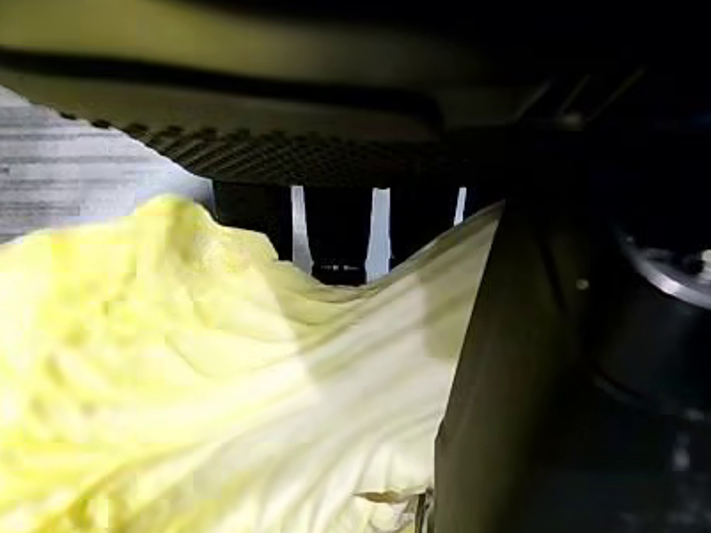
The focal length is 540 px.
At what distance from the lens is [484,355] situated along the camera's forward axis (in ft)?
0.230

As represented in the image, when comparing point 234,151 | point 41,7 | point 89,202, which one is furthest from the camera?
point 89,202

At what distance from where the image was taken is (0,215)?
880mm

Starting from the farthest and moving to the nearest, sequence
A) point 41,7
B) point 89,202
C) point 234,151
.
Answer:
1. point 89,202
2. point 234,151
3. point 41,7

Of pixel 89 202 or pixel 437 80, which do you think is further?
pixel 89 202

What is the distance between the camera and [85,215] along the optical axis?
883 millimetres

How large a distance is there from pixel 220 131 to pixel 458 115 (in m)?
0.031

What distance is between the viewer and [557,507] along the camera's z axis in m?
0.055

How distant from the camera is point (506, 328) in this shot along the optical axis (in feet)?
0.211

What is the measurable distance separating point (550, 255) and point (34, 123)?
43.44 inches

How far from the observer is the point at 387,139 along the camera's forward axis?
66mm

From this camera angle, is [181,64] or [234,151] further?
[234,151]

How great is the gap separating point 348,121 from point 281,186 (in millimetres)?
49

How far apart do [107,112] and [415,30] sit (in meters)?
0.039

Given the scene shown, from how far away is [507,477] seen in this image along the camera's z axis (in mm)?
59

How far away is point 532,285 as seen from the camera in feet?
0.194

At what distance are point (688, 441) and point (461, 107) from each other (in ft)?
0.129

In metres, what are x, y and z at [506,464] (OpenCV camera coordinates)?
(0.017, 0.023, 0.059)

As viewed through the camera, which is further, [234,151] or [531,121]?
[234,151]

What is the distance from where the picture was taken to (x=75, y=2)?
51 millimetres

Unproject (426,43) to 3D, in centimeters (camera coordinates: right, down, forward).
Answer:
(0.7, -2.0, 5.1)

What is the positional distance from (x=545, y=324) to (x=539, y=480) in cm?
1.7

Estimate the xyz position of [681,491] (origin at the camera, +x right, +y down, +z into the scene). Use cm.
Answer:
(3.3, 2.3, 5.1)
